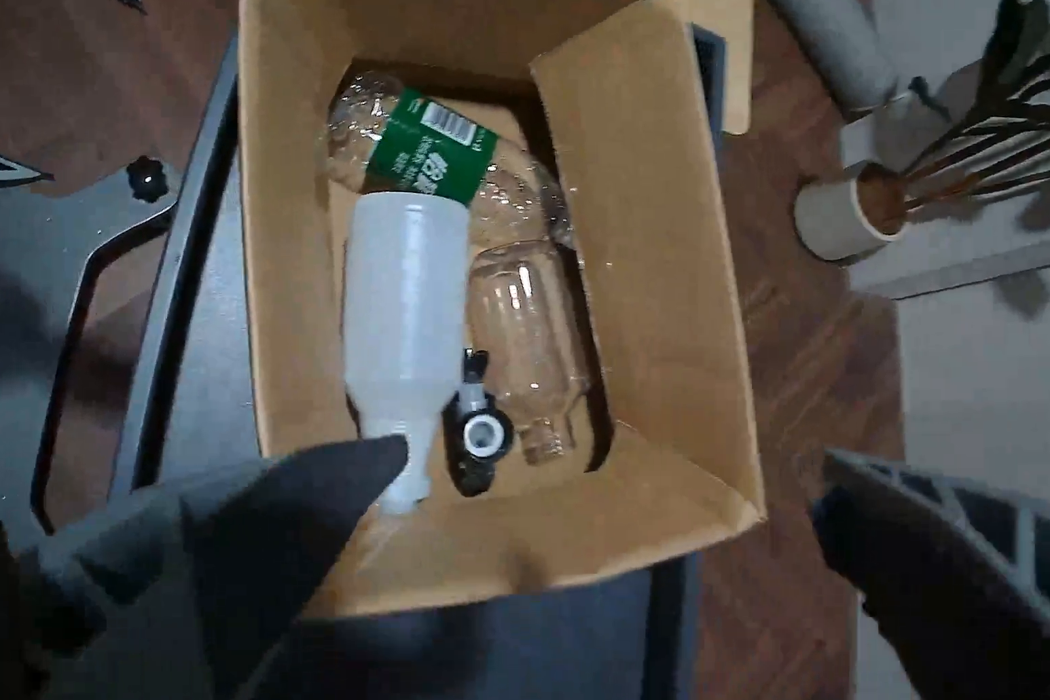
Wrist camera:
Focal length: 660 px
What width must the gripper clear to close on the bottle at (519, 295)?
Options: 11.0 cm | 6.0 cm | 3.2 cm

6.0 cm

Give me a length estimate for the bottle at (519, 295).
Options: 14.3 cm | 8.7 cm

14.3 cm

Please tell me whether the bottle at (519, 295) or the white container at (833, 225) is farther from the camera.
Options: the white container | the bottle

the white container

